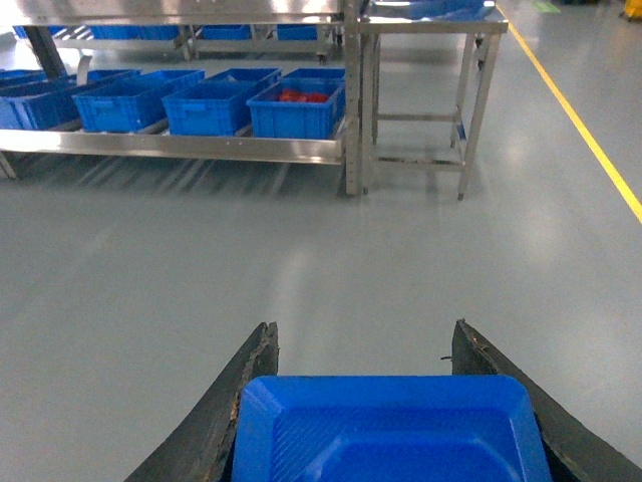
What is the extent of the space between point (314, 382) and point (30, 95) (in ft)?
8.338

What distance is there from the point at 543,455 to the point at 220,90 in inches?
89.76

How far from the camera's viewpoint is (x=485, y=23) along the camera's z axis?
147.9cm

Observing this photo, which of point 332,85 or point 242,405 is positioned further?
point 332,85

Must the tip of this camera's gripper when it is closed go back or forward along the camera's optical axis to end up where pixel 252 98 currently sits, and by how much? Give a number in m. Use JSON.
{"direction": "forward", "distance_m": 1.614}

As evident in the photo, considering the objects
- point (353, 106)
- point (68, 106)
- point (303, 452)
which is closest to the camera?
point (303, 452)

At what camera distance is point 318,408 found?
0.206 ft

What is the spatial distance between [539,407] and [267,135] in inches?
70.32

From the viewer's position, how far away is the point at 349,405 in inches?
2.46

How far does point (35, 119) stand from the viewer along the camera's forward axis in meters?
1.870

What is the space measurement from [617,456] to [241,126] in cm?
192.9

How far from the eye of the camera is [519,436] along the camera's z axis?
0.064 meters

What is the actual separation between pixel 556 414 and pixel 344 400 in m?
0.034

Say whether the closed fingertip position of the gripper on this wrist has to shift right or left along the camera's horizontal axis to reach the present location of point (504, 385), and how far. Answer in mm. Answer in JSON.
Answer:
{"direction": "right", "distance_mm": 20}

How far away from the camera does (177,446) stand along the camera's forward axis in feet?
0.202

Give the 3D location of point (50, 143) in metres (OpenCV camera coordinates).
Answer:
(-1.314, -0.500, 1.897)

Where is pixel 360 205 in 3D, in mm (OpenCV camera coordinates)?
(148, -216, 1992)

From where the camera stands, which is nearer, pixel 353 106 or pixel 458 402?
pixel 458 402

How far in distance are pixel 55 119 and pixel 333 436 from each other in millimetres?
2389

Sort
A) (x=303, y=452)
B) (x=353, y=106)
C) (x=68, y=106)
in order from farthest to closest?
(x=68, y=106) → (x=353, y=106) → (x=303, y=452)

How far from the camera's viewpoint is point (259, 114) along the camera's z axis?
1.700m

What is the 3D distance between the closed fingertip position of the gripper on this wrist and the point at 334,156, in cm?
168.1

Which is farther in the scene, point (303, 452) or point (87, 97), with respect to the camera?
point (87, 97)

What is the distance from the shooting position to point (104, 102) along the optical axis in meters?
1.830

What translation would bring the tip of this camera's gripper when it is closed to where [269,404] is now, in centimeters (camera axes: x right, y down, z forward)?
(-2.0, 0.7, -2.4)

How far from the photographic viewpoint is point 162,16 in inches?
56.89

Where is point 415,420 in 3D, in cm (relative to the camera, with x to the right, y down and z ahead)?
(1.3, 2.6, 6.2)
